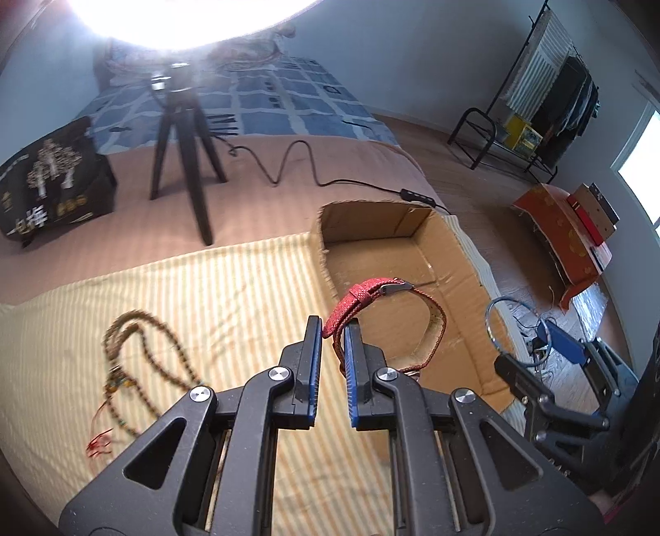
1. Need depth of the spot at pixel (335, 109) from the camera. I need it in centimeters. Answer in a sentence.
The range from the camera to the spot at pixel (335, 109) is 64.8 centimeters.
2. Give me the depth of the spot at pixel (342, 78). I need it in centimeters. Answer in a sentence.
The spot at pixel (342, 78) has a depth from the camera of 131.1 centimeters.
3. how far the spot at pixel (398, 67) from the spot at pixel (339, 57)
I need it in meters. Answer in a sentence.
A string stretched from the spot at pixel (398, 67) to the spot at pixel (339, 57) would measure 0.419 meters.
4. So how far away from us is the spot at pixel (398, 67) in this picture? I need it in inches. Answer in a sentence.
Seen from the camera, the spot at pixel (398, 67) lies at a depth of 50.7 inches.
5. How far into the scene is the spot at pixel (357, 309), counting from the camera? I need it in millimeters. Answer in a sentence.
The estimated depth of the spot at pixel (357, 309) from the camera is 117 millimeters.
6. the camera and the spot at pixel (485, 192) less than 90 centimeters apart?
nope
